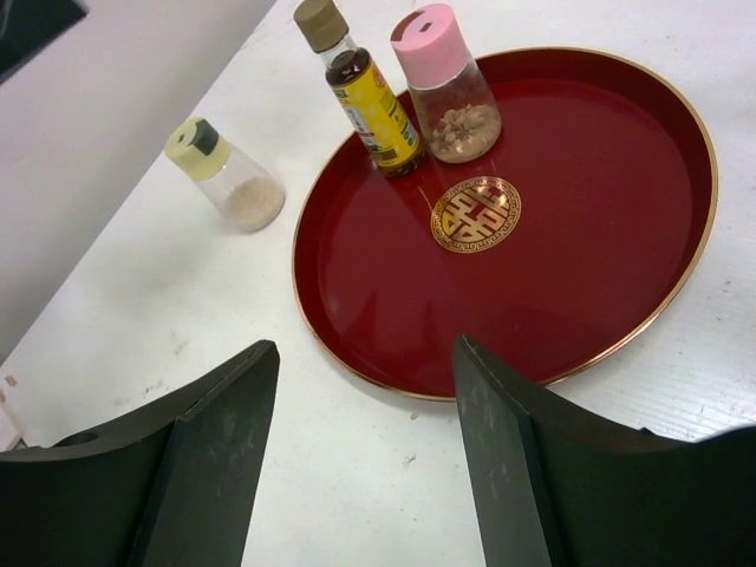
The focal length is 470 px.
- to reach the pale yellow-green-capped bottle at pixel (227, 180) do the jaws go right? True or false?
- False.
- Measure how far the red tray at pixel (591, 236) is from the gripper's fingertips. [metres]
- ~0.217 m.
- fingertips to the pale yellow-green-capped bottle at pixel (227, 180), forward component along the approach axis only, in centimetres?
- ~26.4 cm.
